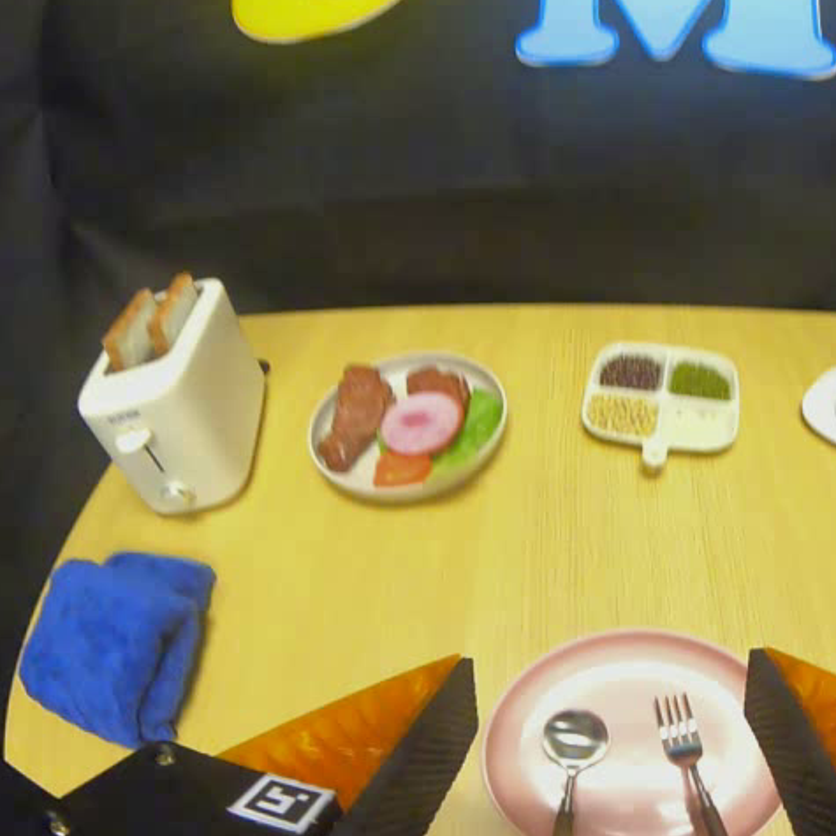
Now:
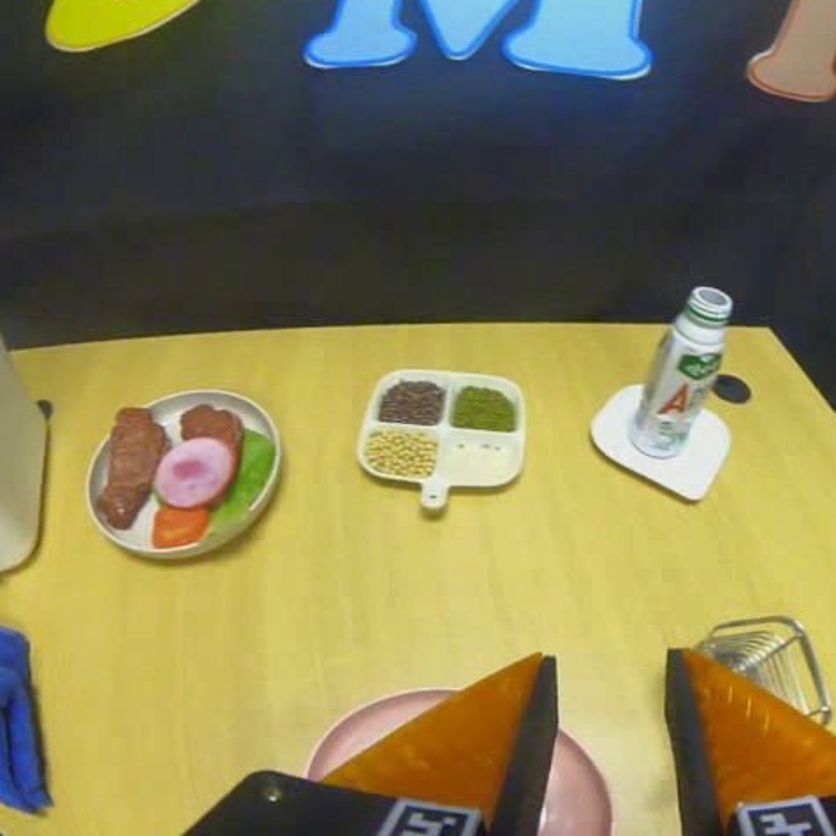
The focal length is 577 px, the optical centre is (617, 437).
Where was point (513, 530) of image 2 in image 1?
[725, 493]
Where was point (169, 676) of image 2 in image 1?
[359, 602]
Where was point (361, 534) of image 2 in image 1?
[580, 487]
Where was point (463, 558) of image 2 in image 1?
[677, 516]
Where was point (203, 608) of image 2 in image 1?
[409, 541]
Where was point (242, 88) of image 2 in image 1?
[457, 82]
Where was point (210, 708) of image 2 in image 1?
[397, 633]
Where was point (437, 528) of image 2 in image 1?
[653, 486]
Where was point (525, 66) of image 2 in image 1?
[723, 65]
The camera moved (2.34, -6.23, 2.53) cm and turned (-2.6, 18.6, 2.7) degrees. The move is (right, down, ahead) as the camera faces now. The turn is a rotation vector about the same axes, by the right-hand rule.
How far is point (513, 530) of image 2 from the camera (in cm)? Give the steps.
Match in image 1: (725, 493)
Lens distortion: too large to triangulate
Estimated depth ≈ 50.1 cm
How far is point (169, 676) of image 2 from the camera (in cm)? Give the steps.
Match in image 1: (359, 602)
Lens distortion: too large to triangulate
Estimated depth ≈ 29.4 cm
